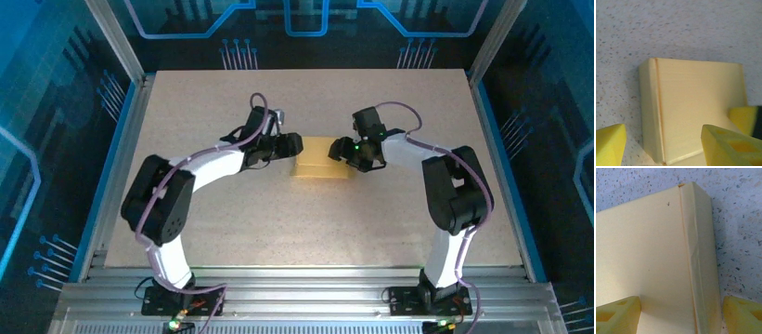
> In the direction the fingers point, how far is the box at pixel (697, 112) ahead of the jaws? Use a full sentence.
The fingertips would come level with the box at pixel (697, 112) after a forward move of 53 millimetres.
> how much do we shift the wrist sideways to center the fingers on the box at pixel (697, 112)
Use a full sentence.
Centering the tool tip on the box at pixel (697, 112) calls for a sideways translation of 37 millimetres to the right.
